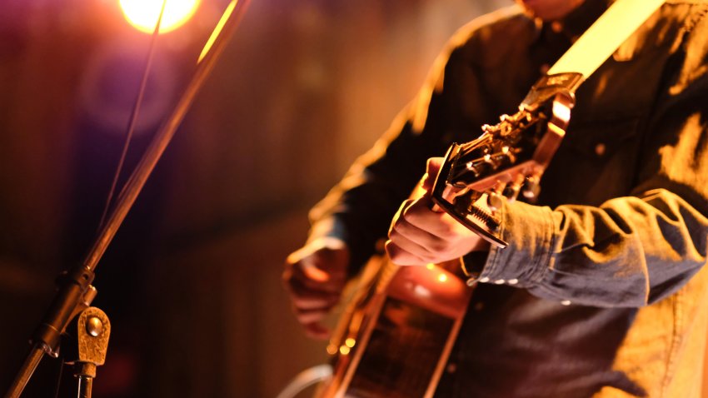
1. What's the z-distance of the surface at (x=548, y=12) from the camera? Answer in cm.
Maybe 132.4 cm.
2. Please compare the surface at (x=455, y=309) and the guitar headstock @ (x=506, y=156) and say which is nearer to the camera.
The guitar headstock @ (x=506, y=156) sits closer.
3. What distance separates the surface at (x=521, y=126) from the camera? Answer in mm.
About 944 mm from the camera.
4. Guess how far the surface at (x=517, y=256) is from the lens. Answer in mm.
Approximately 1050 mm.
